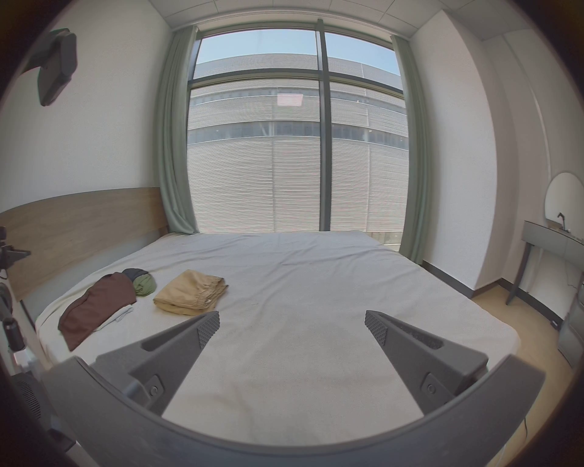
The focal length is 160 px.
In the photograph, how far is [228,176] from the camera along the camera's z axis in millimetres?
1424

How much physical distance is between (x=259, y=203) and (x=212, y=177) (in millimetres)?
539

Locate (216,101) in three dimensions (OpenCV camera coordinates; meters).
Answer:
(-0.766, -1.358, 1.225)

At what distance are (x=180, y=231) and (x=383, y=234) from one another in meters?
2.10

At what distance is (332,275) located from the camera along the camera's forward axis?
2.288 ft

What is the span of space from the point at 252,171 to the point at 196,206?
662 mm

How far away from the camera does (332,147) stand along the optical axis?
1364mm

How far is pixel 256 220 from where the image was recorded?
1.56m

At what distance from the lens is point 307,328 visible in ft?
1.34

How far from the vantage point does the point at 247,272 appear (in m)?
0.73

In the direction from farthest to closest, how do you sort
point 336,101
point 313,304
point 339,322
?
point 336,101
point 313,304
point 339,322

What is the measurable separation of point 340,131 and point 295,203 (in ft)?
2.81

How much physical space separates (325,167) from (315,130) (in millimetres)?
438

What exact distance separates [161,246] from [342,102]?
6.916 ft

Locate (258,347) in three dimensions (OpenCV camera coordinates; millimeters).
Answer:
(-84, 288, 346)

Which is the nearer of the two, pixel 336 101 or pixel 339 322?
pixel 339 322

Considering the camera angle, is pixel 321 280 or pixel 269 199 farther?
pixel 269 199

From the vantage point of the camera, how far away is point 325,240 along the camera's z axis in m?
1.20

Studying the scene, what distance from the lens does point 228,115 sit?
1.28m

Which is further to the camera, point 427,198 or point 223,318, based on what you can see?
point 427,198

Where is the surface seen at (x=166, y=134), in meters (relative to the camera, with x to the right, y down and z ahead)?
(-1.154, -0.923, 1.073)

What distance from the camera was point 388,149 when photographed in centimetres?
138.0

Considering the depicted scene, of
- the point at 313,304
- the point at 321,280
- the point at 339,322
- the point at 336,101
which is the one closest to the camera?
the point at 339,322
